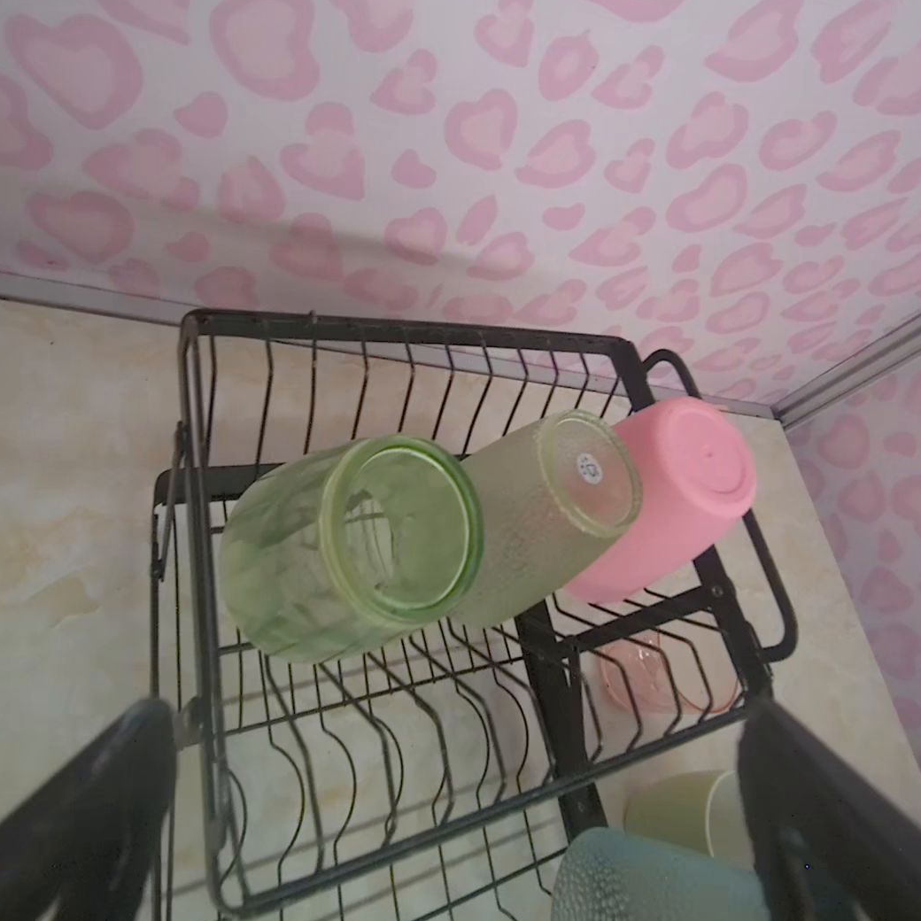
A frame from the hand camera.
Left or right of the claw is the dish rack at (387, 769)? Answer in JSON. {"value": "left"}
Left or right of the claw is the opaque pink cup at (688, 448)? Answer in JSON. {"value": "right"}
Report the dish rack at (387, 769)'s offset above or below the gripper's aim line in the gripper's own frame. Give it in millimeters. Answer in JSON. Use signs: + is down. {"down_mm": 323}
